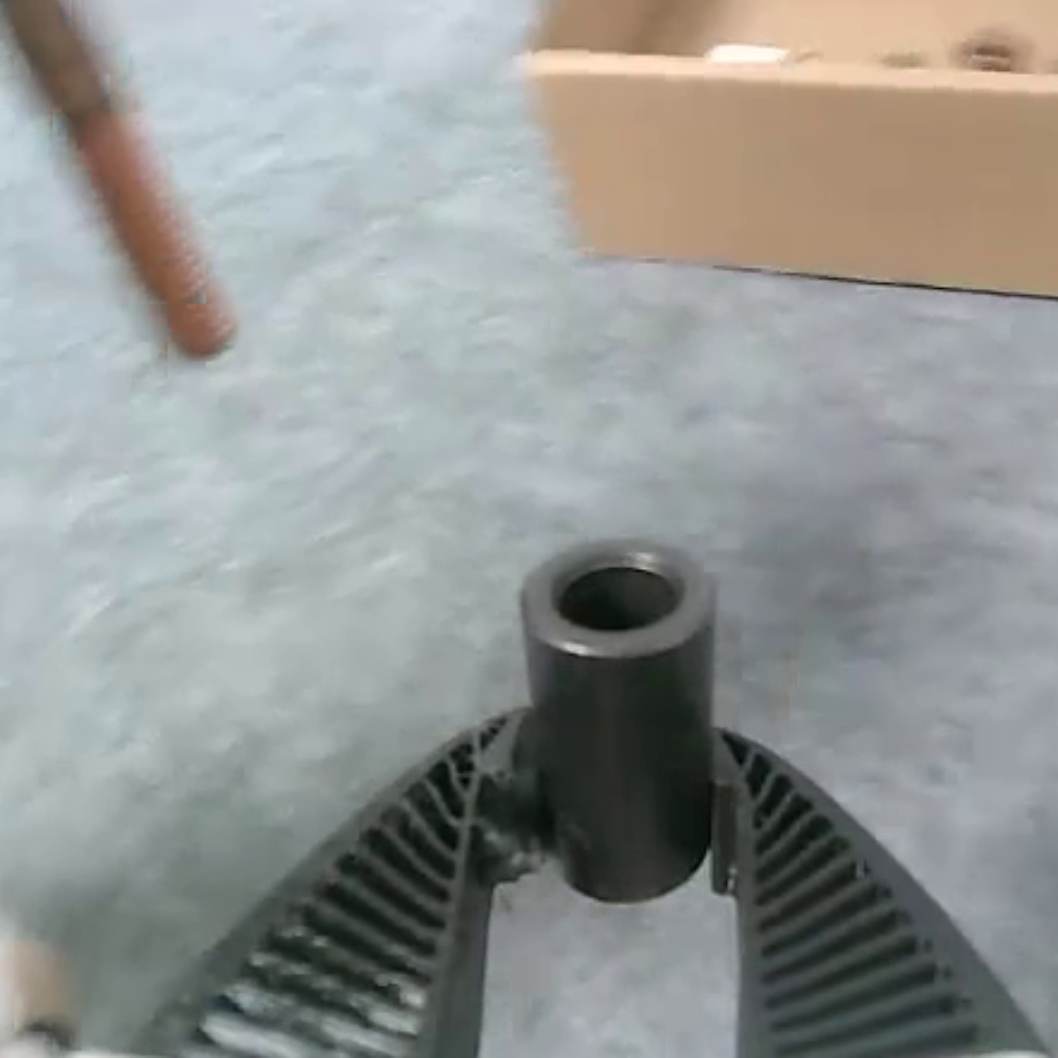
* **longest extent of the black sleeve:** 0.042 m
* **nearer the camera, the copper bolt or the cardboard box:** the copper bolt
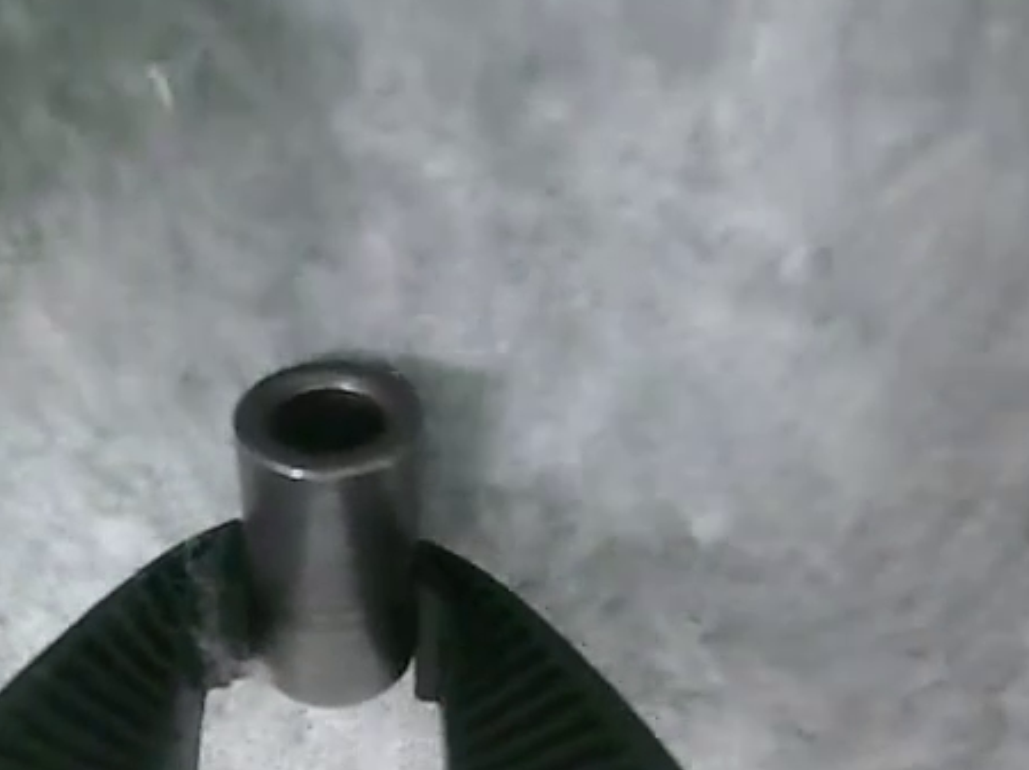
* **longest extent of the dark sleeve:** 0.039 m
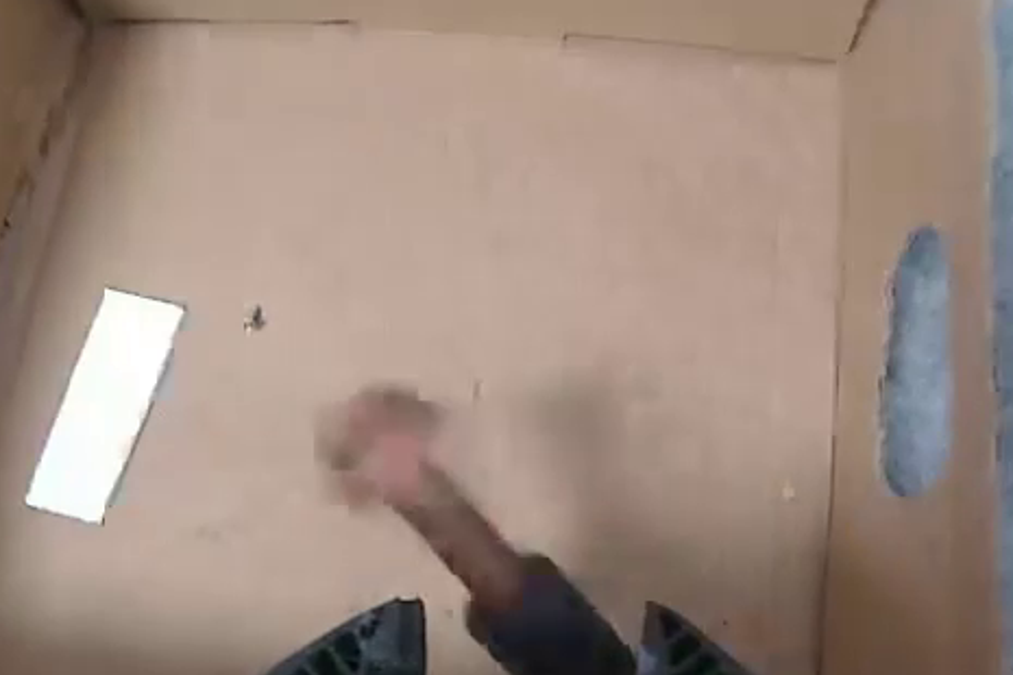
* **longest extent of the white label:** 0.051 m
